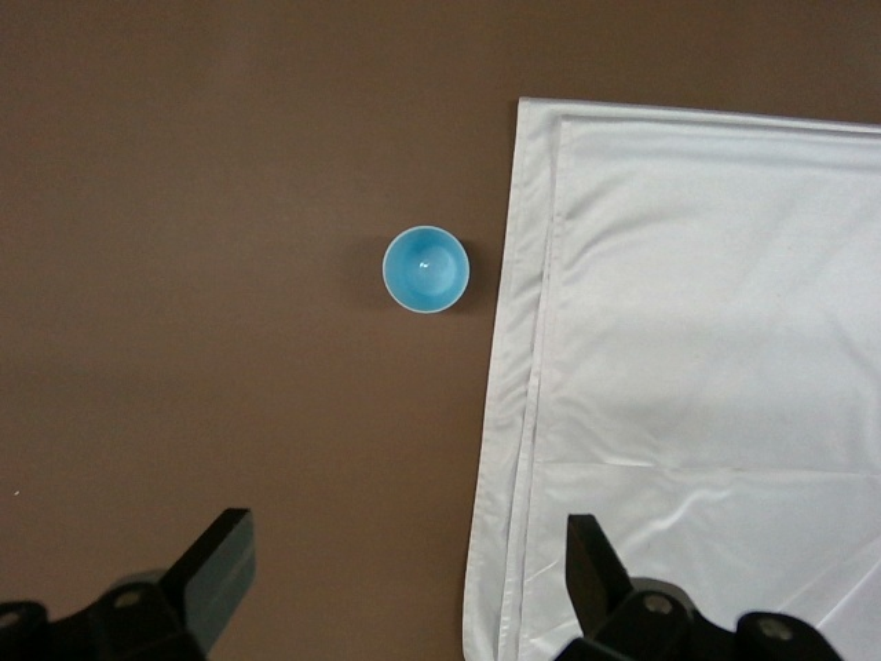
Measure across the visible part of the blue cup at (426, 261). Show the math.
Actual size ≈ 8.4 cm
Edge pixels: (426, 226), (426, 313)
Size in pixels = 313 − 226 = 87 px
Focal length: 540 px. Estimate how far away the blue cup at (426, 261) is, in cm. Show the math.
Depth = focal length × actual size / size in pixels = 540 × 8.4 / 87 = 52.1 cm
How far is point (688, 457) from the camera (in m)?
0.564
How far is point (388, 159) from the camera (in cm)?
54.5
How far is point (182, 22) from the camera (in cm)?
53.8
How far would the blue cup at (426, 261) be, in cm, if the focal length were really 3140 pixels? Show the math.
Depth = focal length × actual size / size in pixels = 3140 × 8.4 / 87 = 303.2 cm
